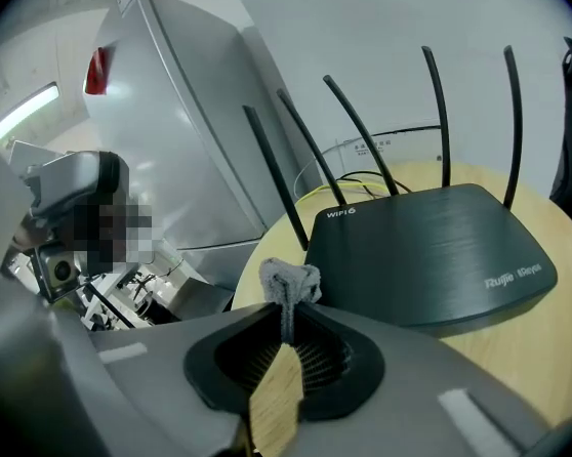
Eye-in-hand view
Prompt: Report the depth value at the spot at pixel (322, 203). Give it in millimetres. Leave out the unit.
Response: 338

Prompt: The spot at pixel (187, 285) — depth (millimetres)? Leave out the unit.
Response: 703

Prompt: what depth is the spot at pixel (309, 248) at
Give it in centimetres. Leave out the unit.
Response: 17.7

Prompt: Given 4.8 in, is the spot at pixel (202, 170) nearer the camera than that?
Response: no

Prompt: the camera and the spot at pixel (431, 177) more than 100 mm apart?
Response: yes

